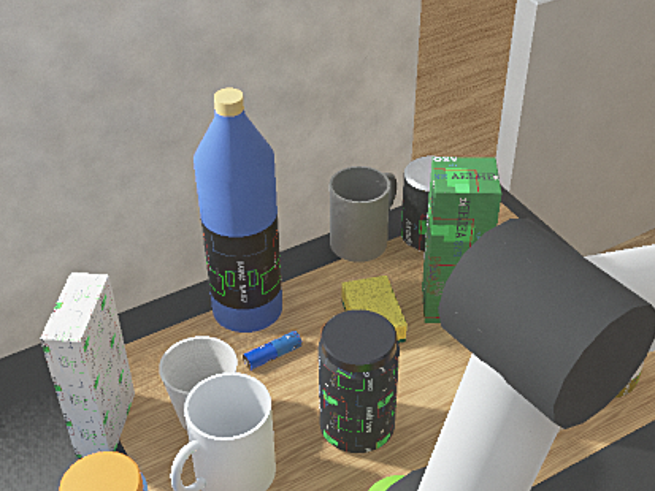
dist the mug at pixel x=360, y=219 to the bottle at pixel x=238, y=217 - 21.7 cm
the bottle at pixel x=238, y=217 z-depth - 106.7 cm
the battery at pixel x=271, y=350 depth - 113.9 cm
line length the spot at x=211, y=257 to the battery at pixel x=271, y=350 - 13.1 cm
